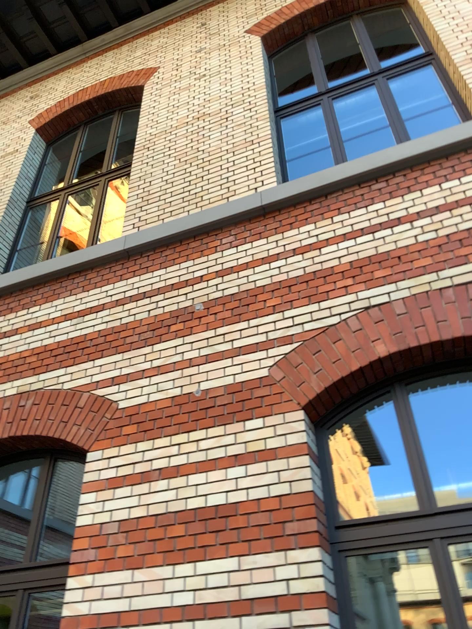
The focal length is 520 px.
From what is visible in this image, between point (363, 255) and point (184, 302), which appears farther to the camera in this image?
point (184, 302)

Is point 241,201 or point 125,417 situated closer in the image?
point 125,417

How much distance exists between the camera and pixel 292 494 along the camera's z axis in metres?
2.90

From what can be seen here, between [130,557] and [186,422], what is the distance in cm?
85

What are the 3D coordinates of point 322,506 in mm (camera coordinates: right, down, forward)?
(485, 1103, 2889)

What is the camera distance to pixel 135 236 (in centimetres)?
477

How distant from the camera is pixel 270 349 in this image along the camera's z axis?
352 centimetres

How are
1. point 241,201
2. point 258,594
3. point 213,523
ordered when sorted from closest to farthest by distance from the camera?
point 258,594 → point 213,523 → point 241,201

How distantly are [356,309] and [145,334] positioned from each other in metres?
1.63

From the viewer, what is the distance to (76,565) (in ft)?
10.2

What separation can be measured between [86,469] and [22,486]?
2.77 feet

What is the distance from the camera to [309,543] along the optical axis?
2.71m

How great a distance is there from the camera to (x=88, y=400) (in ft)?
12.6

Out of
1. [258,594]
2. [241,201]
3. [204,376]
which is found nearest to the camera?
[258,594]

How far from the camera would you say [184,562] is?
2869 mm

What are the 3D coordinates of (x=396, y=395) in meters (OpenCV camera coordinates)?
(1.05, 0.57, 3.39)

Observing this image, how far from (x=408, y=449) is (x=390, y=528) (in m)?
0.90

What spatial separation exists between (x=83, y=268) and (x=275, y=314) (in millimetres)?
2096

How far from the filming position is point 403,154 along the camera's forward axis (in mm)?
4020

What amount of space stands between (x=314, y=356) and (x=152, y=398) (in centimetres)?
117

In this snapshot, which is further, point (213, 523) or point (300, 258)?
point (300, 258)

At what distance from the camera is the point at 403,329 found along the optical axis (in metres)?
3.25

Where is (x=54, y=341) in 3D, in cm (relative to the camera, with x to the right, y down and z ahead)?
(-153, 28, 438)
